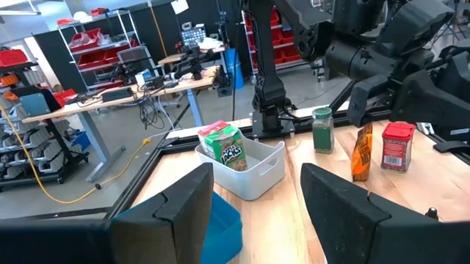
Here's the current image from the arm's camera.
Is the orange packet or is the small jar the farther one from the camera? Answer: the small jar
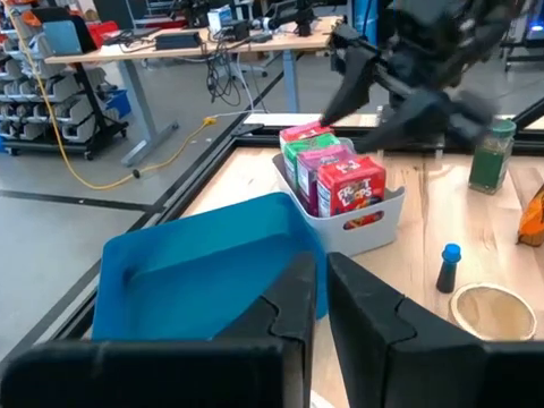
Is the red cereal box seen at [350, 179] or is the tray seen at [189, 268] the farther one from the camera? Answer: the tray
